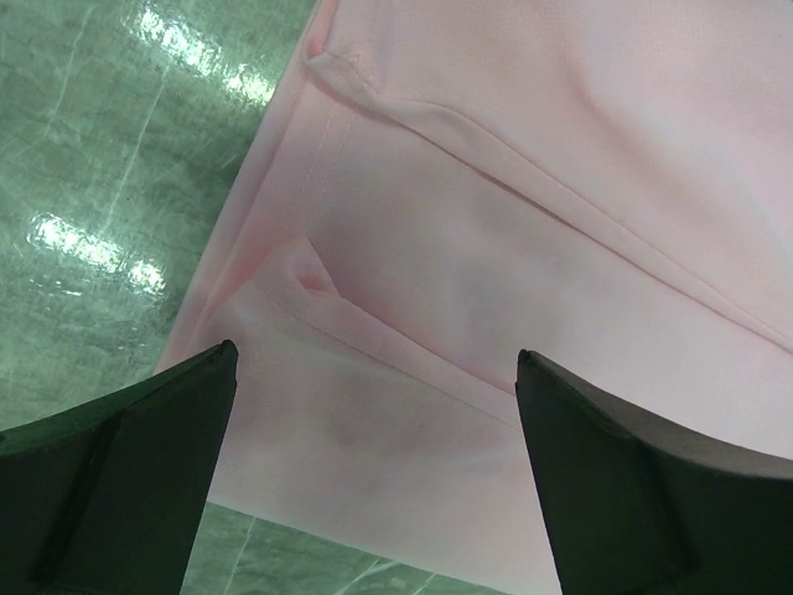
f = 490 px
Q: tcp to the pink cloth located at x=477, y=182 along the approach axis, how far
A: 6.2 centimeters
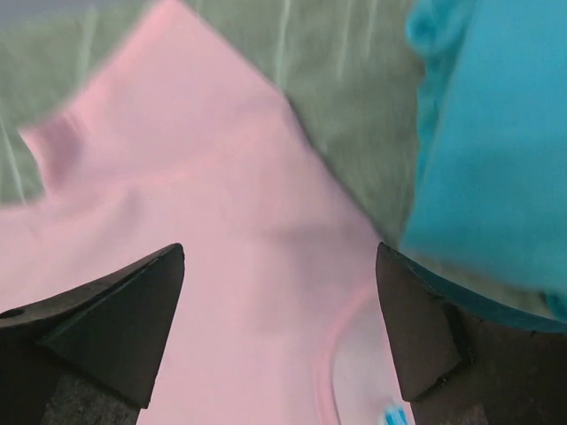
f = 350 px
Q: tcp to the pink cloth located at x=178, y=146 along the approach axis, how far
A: 11.3 centimeters
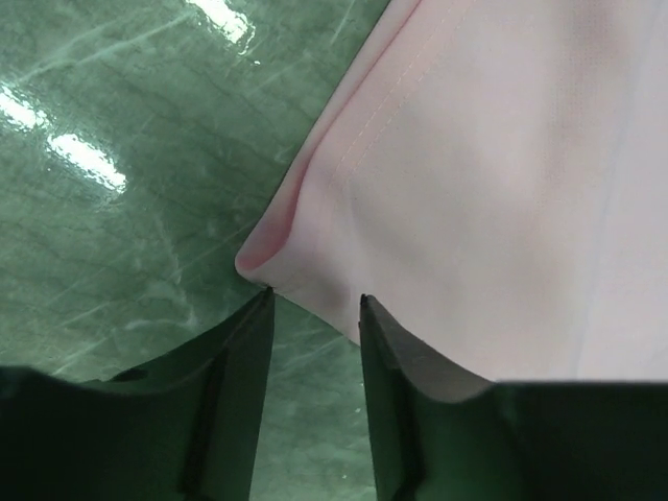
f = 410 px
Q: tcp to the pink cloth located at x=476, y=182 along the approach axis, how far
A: 5.0 centimeters
